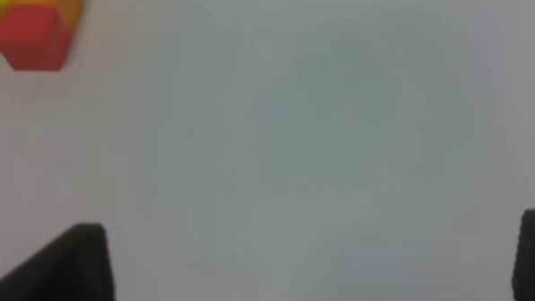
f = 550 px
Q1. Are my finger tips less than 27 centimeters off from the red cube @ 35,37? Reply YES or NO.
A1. NO.

